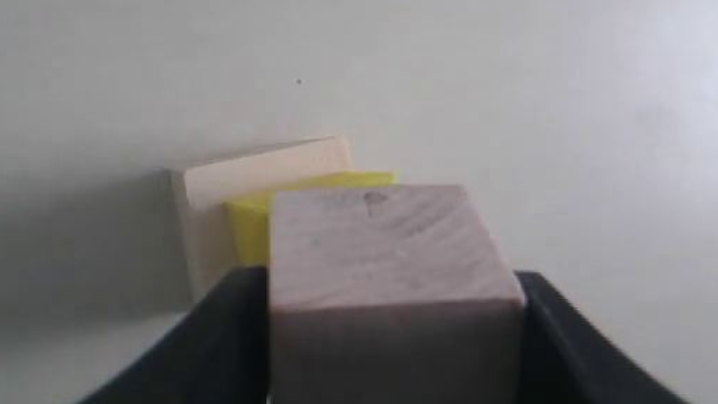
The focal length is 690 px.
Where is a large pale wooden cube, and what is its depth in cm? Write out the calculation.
Pixel: (396, 298)
Edges: (271, 345), (518, 345)
Size in pixels = 518 - 271 = 247 px
Actual size ≈ 3.7 cm
Distance from the camera = focal length · actual size / size in pixels = 690 · 3.7 / 247 = 10.3 cm
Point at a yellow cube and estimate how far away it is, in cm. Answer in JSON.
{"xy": [250, 211], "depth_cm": 26.8}
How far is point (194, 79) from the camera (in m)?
0.385
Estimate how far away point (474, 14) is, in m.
0.453
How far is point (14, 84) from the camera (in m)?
0.352
